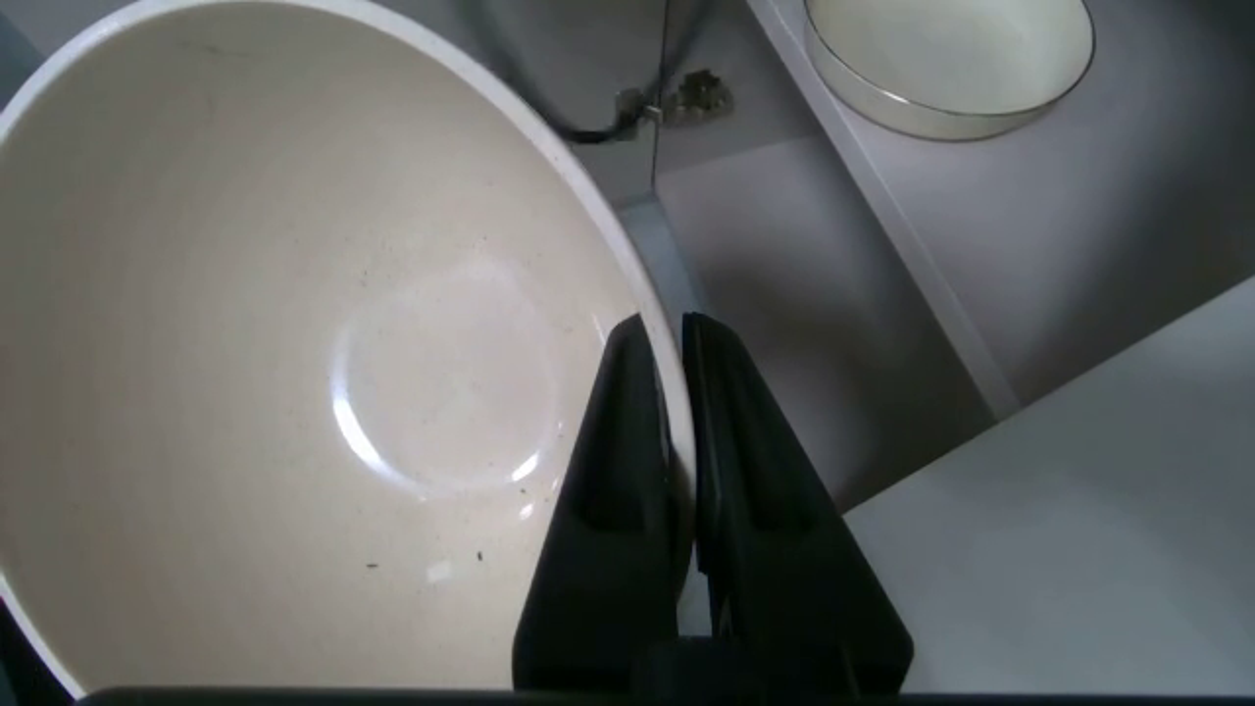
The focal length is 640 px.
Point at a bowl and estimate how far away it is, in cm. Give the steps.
Pixel: (952, 69)
Edge pixels: (818, 70), (1085, 70)
Span in the image = 1085 − 818 = 267 px
Actual span ≈ 13.0 cm
Depth = focal length × actual span ÷ span in the image = 640 × 13.0 ÷ 267 = 31.2 cm
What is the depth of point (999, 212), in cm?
30.5
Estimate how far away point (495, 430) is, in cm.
16.5
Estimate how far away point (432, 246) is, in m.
0.157
